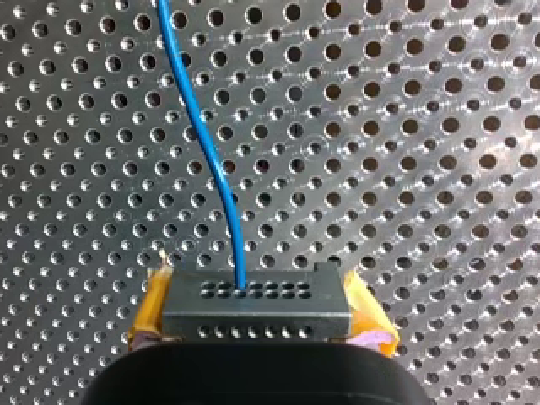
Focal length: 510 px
Is the dark grey connector located at column 257, row 314 or the point at column 535, row 361 the nearer one? Format: JSON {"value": "dark grey connector located at column 257, row 314"}
Is the point at column 373, row 154 or the point at column 216, row 302 the nearer one? Format: JSON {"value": "point at column 216, row 302"}
Is the point at column 56, row 304 or the point at column 152, row 125 the nearer one? Format: JSON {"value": "point at column 152, row 125"}
Give me the range from the camera to the point at column 46, row 159. Give it in centimetres. Format: JSON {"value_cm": 30.8}
For this image, determine the depth of the point at column 140, row 297. Give it in centimetres. Format: JSON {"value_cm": 33.3}
Not the pixel distance, the real one: how far is the dark grey connector located at column 257, row 314 from the point at column 152, row 125? Give it in centimetres. Format: JSON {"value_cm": 20.6}
